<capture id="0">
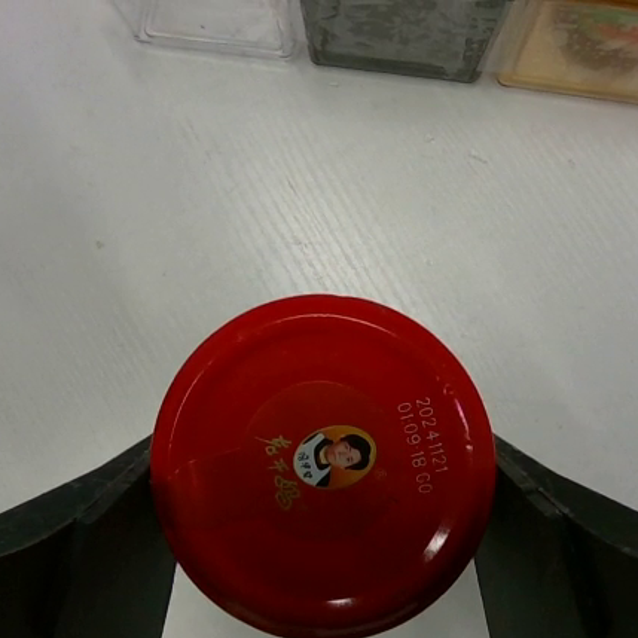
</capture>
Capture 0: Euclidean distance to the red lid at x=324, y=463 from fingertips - 4 centimetres
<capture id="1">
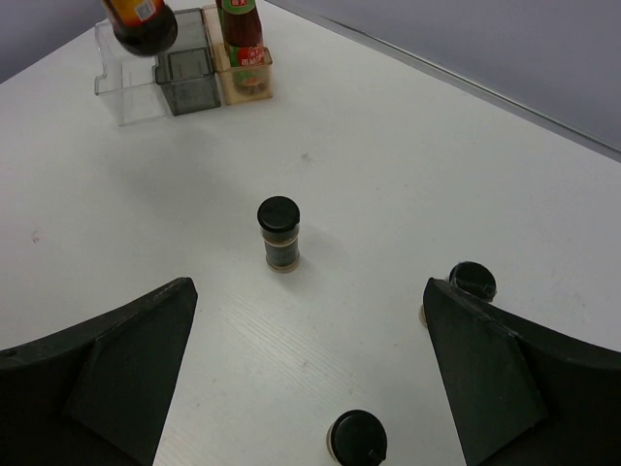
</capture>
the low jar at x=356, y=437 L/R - right
